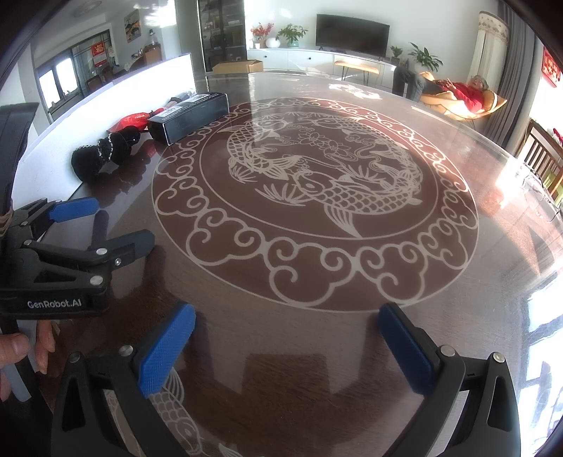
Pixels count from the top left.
Query: How far into the scene is the large fish medallion at (317, 190), counting from the camera? Measure in cm. Answer in a sentence.
Result: The large fish medallion at (317, 190) lies at roughly 16.8 cm from the camera.
Query: From where this photo was taken, how far away is the spot at pixel (303, 192)? Measure in cm. Answer in a sentence.
Result: Relative to the camera, the spot at pixel (303, 192) sits at a depth of 16.6 cm.
Query: Of the spot at pixel (275, 65) and the spot at pixel (322, 367), which one is farther from the camera? Answer in a sentence.
Result: Checking the spot at pixel (322, 367) against the spot at pixel (275, 65), the farther from the camera turns out to be the spot at pixel (275, 65).
Query: From the camera's point of view, is the spot at pixel (277, 121) or the spot at pixel (385, 317) farther away? Answer in a sentence.
Result: Between the spot at pixel (385, 317) and the spot at pixel (277, 121), the object deeper in the scene is the spot at pixel (277, 121).
Query: How far is the spot at pixel (341, 365) from me, looking through this camera? Measure in cm. Answer in a sentence.
Result: Relative to the camera, the spot at pixel (341, 365) sits at a depth of 9.6 cm.
Query: What's the depth of the spot at pixel (459, 294) in this frame? Measure in cm. Answer in a sentence.
Result: Along the camera's viewing axis, the spot at pixel (459, 294) is 11.4 cm out.
